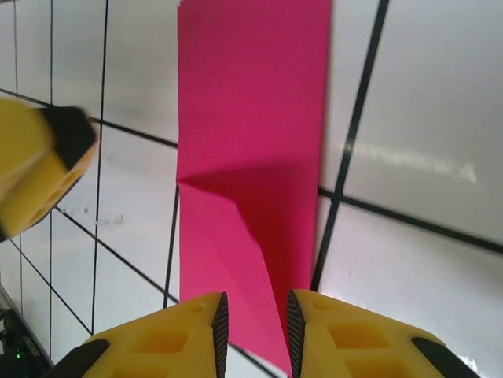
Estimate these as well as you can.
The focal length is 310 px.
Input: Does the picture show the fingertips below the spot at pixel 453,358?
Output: no
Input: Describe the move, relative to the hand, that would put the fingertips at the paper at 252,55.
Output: left 0.1 inches / up 2.6 inches / forward 3.7 inches
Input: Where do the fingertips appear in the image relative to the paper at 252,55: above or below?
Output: below
